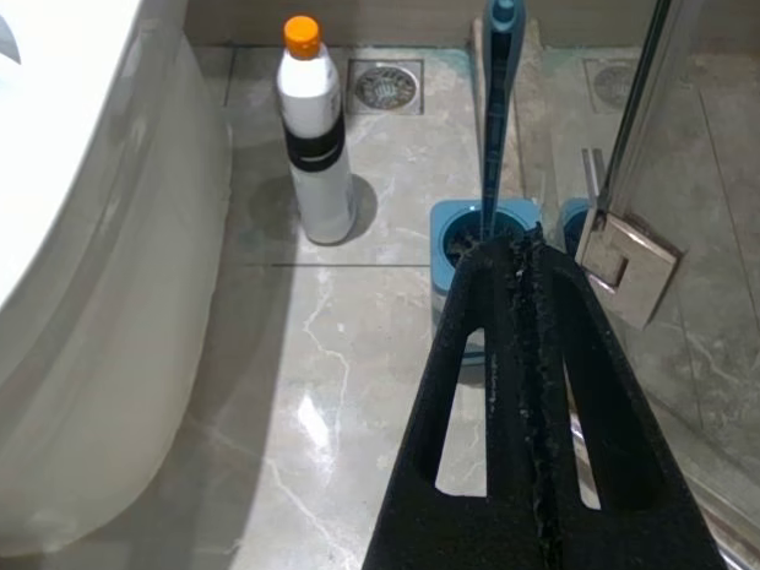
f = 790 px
Question: Which is the more faraway one, the cleaner at (307,72) or the floor drain at (383,82)? Reply in plain English.
Answer: Of the cleaner at (307,72) and the floor drain at (383,82), the one farther from the camera is the floor drain.

Question: What does the cleaner at (307,72) measure across? No need to be exact. Reply in plain English.
Answer: The real width of the cleaner at (307,72) is roughly 54 mm.

